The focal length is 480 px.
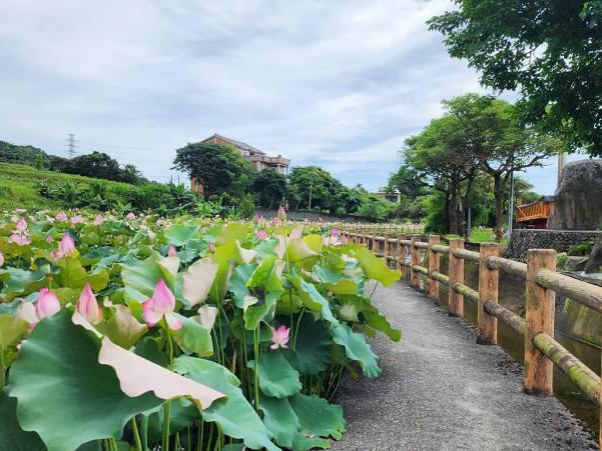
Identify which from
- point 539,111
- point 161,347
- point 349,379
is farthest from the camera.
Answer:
point 539,111

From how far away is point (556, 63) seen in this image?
9371mm

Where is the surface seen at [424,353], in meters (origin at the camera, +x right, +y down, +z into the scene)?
(0.86, 0.90, 3.44)

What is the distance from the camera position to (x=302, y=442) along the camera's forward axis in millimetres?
1755

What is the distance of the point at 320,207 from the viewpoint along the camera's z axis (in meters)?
57.9

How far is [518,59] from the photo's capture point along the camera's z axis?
9538 millimetres

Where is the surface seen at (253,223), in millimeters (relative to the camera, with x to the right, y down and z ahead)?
(-642, -27, 6443)

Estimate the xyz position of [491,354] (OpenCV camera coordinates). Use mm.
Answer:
(1342, 917, 3506)

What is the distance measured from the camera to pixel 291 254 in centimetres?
208

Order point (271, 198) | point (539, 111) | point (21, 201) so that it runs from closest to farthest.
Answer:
1. point (539, 111)
2. point (21, 201)
3. point (271, 198)

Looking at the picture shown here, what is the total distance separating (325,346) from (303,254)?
448mm

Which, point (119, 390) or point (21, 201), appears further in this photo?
point (21, 201)

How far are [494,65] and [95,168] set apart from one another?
52247 millimetres

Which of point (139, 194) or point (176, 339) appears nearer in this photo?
point (176, 339)

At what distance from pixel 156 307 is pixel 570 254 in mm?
12165

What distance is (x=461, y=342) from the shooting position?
3.82 metres

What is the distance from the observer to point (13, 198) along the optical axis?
111ft

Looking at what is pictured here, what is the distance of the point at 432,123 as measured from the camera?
23519mm

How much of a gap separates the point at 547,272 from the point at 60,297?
101 inches

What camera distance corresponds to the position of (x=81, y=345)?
77cm

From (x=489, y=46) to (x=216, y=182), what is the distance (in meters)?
37.0

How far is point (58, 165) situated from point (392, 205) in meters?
43.1

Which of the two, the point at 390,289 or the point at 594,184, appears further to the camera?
the point at 594,184
